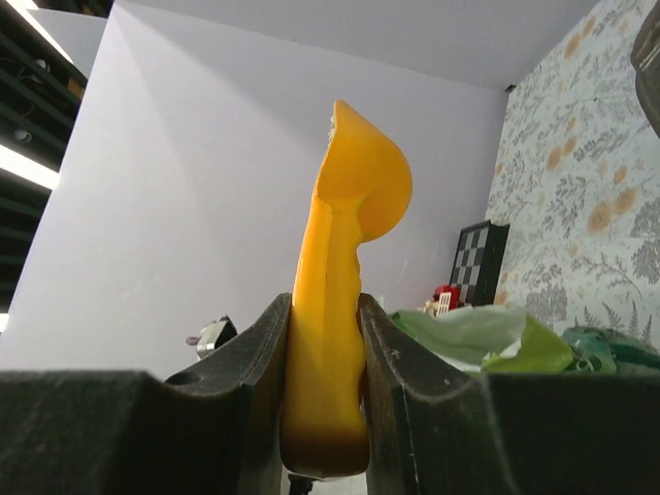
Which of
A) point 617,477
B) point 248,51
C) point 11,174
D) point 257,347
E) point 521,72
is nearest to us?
point 617,477

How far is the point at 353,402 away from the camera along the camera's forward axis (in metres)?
0.104

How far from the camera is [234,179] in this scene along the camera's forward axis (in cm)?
90.5

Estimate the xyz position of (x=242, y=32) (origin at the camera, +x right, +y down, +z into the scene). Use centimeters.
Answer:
(-20.6, -51.7, 94.8)

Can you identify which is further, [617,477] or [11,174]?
[11,174]

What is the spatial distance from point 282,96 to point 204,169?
0.805 ft

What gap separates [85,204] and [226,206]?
1.018 feet

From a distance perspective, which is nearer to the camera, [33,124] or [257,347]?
[257,347]

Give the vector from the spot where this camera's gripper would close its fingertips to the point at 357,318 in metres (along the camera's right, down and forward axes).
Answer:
(0.010, 0.002, -0.020)

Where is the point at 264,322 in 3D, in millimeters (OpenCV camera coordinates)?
(-19, 20, 115)

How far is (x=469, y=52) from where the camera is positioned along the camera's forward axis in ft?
2.779

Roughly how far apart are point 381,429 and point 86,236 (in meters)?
0.967

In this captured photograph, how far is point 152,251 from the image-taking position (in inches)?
34.62

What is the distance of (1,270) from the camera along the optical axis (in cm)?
210.1

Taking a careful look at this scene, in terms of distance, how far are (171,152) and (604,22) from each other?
83.0cm

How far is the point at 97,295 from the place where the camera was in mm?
864

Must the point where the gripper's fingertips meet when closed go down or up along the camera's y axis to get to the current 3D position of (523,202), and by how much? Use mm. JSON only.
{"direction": "up", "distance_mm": 106}

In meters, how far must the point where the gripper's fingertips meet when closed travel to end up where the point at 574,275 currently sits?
0.478

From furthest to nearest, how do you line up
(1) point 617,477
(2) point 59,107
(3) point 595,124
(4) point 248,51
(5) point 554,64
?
(2) point 59,107 > (4) point 248,51 > (5) point 554,64 > (3) point 595,124 > (1) point 617,477

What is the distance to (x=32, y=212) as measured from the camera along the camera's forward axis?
212.3 cm

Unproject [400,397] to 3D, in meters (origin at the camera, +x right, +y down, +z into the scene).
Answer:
(0.011, 0.022, 0.062)

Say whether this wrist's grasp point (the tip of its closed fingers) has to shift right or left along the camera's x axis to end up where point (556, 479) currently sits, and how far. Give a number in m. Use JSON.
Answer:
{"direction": "right", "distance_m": 0.018}

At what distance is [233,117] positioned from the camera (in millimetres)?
923

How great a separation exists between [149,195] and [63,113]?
5.696ft

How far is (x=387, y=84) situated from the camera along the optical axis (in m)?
0.948
